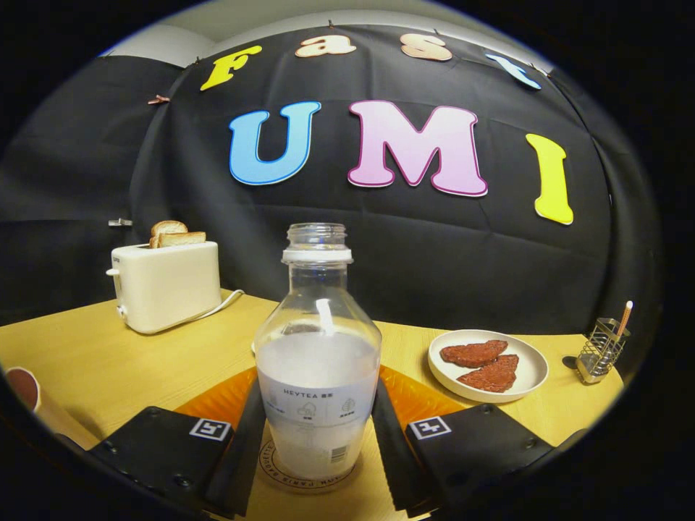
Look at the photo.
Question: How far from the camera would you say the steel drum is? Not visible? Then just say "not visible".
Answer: not visible

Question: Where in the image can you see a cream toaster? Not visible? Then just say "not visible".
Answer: 165,286

